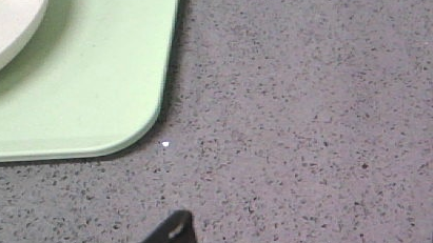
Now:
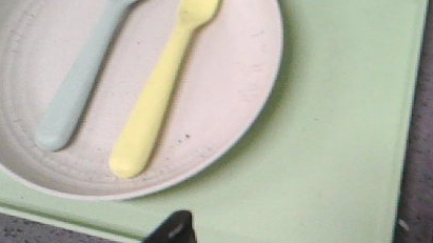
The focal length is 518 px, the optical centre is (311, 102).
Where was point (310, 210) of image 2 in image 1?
[88, 107]
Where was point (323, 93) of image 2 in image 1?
[102, 26]
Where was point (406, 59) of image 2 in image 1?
out of view
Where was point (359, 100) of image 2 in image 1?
[134, 25]
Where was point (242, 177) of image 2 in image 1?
[22, 97]
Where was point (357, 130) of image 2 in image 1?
[133, 45]
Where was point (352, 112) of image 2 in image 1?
[128, 34]
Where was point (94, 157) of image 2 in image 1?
out of view
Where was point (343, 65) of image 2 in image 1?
[120, 6]
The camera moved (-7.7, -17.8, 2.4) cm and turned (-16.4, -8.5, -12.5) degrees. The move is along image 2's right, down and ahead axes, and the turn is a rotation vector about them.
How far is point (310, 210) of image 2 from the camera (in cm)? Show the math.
In image 1: (88, 107)
Lens distortion: small
Corrected for the turn = (88, 107) rotated by (16.4, 8.5, 12.5) degrees = (186, -82)
Shift in y = -82 - 210 = -292 px
Pixels from centre = -82 - 102 = -184 px
Depth = (focal length * move down - pixels from centre * move ahead) / shift = (518 * (-17.8) - (-184) * 2.4) / (-292) = (-9220.4 - (-441.6)) / (-292) = -8778.8 / (-292) = 30.1 cm
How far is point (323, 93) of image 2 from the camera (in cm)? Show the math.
In image 1: (102, 26)
Lens distortion: small
Corrected for the turn = (102, 26) rotated by (16.4, 8.5, 12.5) degrees = (210, -167)
Shift in y = -167 - 93 = -260 px
Pixels from centre = -167 - 102 = -269 px
Depth = (focal length * move down - pixels from centre * move ahead) / shift = (518 * (-17.8) - (-269) * 2.4) / (-260) = (-9220.4 - (-645.6)) / (-260) = -8574.8 / (-260) = 33.0 cm
